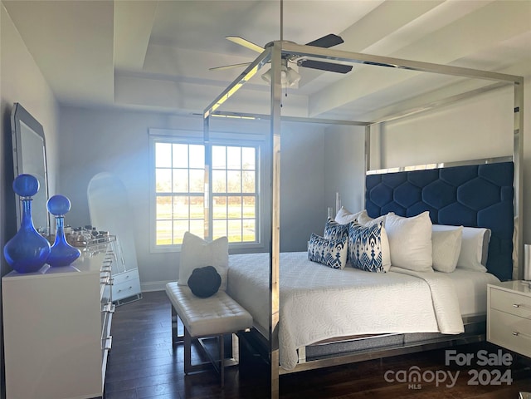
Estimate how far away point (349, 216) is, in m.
4.547
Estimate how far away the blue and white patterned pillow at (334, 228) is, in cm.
366.1
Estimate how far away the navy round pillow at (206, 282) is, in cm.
318.4
